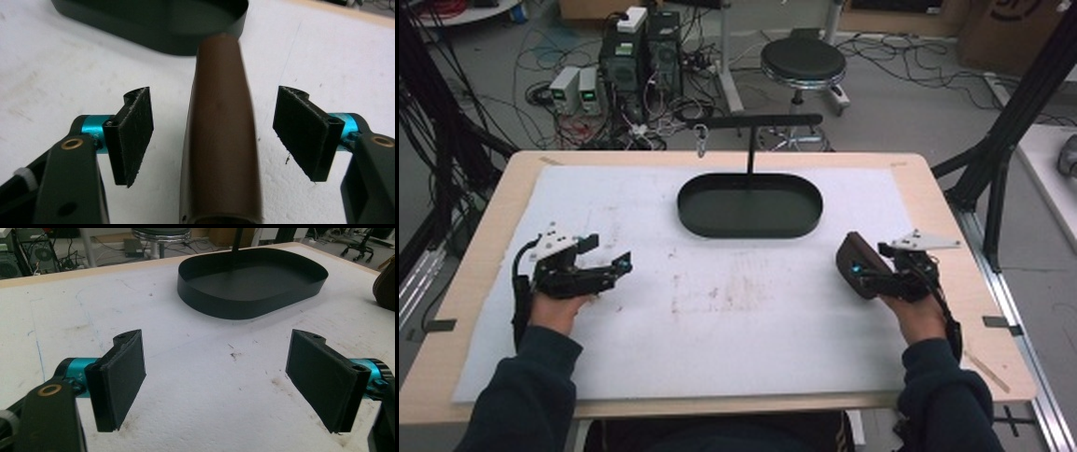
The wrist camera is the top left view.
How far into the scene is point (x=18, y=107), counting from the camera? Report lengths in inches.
The camera is 7.3 in from point (x=18, y=107).

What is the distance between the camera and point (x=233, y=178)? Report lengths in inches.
It's roughly 3.6 in from the lens.

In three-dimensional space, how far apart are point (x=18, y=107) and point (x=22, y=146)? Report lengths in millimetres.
It's about 46 mm.

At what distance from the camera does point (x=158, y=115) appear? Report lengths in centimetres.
18.4 cm from the camera.

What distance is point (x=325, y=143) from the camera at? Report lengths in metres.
Approximately 0.078 m.

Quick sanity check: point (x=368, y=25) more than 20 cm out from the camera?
yes

